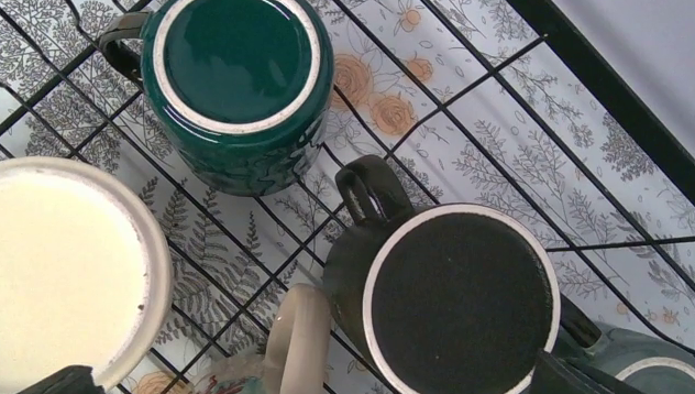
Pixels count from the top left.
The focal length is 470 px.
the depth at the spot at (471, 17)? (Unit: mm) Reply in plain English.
The spot at (471, 17) has a depth from the camera of 355 millimeters.

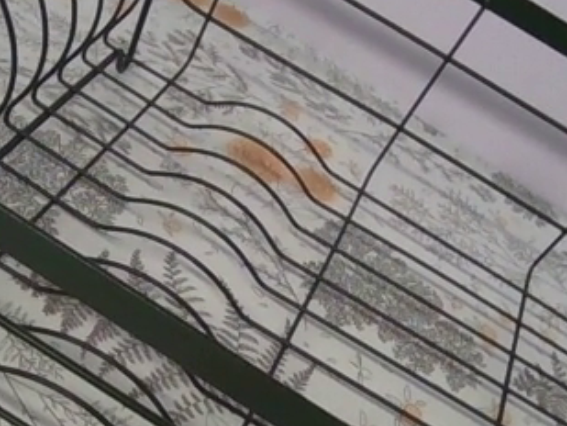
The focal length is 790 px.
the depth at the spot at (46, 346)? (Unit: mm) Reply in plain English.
The spot at (46, 346) has a depth from the camera of 318 millimeters.

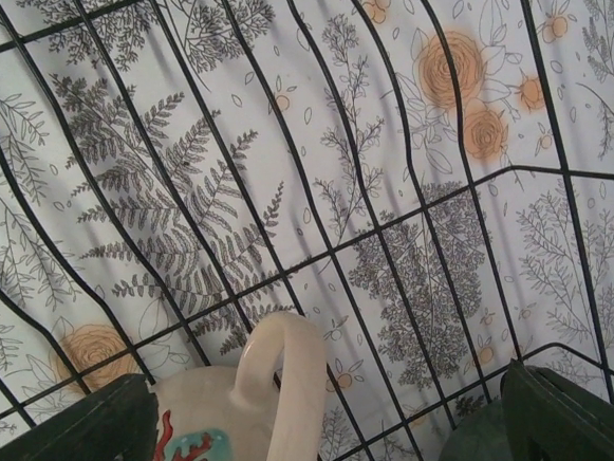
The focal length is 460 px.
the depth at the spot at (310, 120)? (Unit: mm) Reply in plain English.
The spot at (310, 120) has a depth from the camera of 230 millimeters.

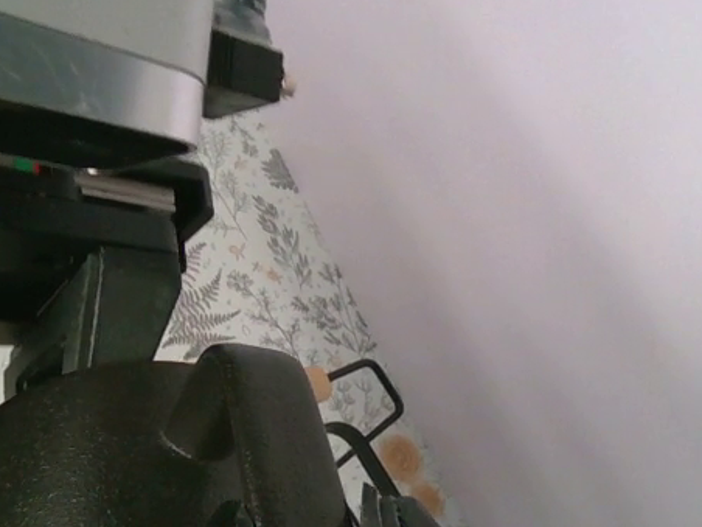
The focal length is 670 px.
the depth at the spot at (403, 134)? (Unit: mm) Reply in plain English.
The spot at (403, 134) has a depth from the camera of 541 millimeters.

